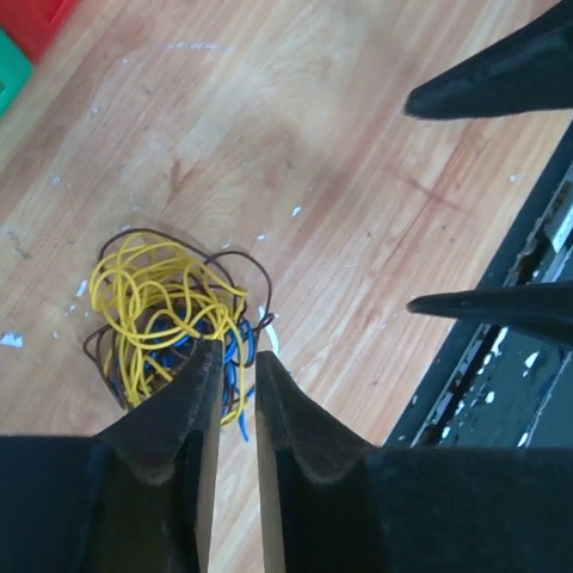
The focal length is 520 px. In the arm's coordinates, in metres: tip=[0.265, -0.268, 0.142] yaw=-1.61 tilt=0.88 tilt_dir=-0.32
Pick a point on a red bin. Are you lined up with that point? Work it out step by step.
Red bin: at (28, 32)
Going straight down, the gripper lands at: (174, 322)
Gap right in the image ≈ -0.064 m
Gap up in the image ≈ 0.119 m
Image right, in the arm's axes = (cos(yaw), sin(yaw)) = (cos(-1.61), sin(-1.61)) = (-0.039, -0.999)
Image up, in the arm's axes = (-sin(yaw), cos(yaw)) = (0.999, -0.039)
Move = gap right × image right + gap up × image up = -0.064 × (-0.039, -0.999) + 0.119 × (0.999, -0.039) = (0.121, 0.059) m
Target = tip + move = (0.265, -0.268) + (0.121, 0.059) = (0.386, -0.209) m
Length of the move = √(0.121² + 0.059²) = 0.135 m
Lined up (within 0.02 m)? 0.135 ≥ 0.02, so no
